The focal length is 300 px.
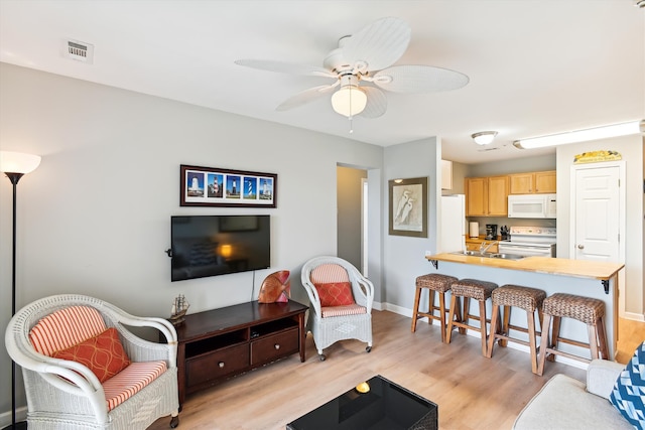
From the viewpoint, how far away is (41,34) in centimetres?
177

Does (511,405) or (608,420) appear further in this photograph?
(511,405)

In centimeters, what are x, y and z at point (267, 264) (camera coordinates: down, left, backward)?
(53, 59, -326)

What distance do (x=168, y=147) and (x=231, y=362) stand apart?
76.4 inches

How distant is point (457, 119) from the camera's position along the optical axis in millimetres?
3295

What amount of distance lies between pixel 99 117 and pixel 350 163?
2.82 meters

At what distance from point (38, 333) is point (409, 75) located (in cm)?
262

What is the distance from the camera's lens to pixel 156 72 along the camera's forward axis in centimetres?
222

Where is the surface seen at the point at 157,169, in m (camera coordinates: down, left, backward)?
(-0.40, 1.44, -2.66)

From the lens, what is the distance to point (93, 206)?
2.37 metres

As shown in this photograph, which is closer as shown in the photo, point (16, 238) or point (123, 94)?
point (16, 238)

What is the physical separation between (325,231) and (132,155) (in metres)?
2.23

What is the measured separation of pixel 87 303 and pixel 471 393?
3.02 meters

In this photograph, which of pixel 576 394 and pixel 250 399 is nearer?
pixel 576 394

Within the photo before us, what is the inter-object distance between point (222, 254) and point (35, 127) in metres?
1.65

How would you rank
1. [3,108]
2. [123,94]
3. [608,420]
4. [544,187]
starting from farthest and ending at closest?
[544,187] → [123,94] → [3,108] → [608,420]

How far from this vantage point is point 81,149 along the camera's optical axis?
7.63 ft

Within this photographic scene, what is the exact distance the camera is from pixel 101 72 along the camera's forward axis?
7.25 ft

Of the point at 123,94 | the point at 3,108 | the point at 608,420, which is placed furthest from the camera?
the point at 123,94

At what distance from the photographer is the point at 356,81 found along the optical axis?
1808 millimetres

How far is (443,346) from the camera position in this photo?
3.38 meters

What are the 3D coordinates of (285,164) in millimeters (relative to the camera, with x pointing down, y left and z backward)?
(-583, 425, -3520)

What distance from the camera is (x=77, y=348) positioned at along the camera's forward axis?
187cm
